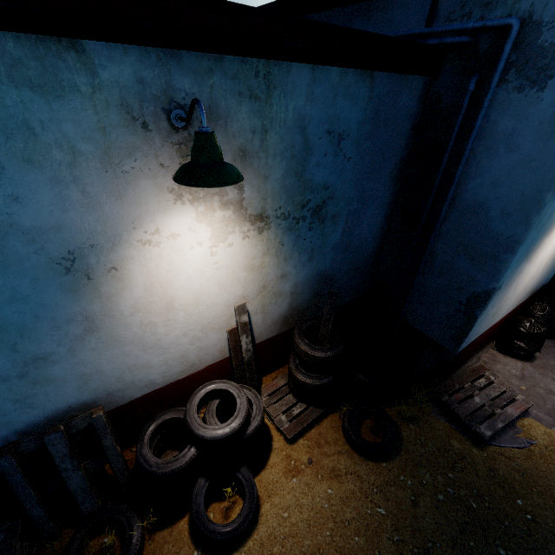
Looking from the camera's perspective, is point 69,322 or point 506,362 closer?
point 69,322

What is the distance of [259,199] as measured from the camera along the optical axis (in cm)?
276

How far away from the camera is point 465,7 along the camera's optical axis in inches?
111

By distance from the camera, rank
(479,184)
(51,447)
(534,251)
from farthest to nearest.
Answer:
(534,251), (479,184), (51,447)

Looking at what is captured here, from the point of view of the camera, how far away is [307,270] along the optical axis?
3732 mm

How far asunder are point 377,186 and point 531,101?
1571 millimetres

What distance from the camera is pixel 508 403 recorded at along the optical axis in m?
4.23

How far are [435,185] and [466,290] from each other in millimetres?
1412

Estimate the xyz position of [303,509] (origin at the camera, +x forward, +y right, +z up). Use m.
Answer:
(3.04, 0.29, -2.54)

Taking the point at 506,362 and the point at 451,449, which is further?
the point at 506,362

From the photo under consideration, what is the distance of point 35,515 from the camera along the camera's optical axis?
2588 millimetres

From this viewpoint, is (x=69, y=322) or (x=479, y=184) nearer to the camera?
(x=69, y=322)

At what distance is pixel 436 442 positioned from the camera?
370 cm

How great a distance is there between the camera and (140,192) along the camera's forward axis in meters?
2.14

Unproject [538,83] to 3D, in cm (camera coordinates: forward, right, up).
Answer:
(254, 239, 177)

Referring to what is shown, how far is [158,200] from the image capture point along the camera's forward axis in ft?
7.34

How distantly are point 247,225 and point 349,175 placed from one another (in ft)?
4.67

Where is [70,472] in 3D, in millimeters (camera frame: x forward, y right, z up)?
(2670, -1990, -1873)

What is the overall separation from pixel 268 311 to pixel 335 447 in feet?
6.44

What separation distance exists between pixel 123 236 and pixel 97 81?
3.37ft

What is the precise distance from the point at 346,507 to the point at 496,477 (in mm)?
1972

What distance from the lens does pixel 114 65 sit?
1.70 meters

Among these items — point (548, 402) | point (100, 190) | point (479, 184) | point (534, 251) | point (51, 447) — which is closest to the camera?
point (100, 190)
